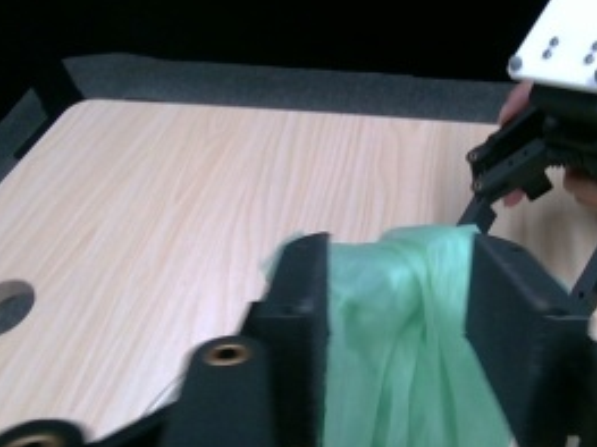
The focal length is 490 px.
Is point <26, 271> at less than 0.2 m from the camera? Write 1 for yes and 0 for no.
0
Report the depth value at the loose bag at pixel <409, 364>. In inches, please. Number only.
5.6
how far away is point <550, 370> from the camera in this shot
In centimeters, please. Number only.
7.0
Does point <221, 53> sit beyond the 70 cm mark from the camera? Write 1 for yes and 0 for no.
1
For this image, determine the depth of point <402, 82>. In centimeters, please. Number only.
149.3
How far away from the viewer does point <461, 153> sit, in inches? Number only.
16.6
